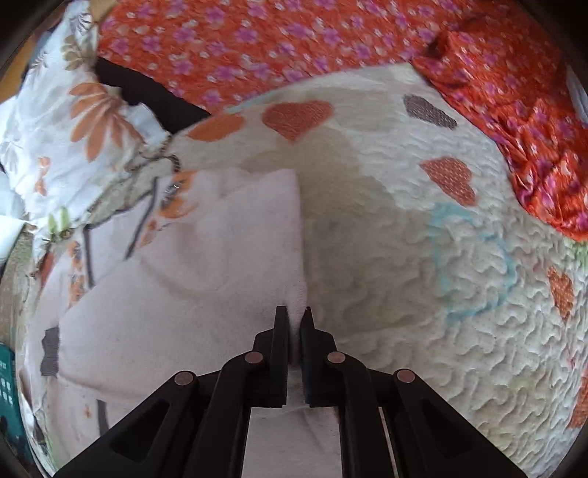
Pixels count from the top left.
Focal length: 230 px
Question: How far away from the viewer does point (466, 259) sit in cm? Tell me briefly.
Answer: Roughly 13.5 centimeters.

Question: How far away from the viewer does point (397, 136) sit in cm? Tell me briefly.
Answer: Roughly 19.1 centimeters.

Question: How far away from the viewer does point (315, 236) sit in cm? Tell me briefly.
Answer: Roughly 16.5 centimeters.

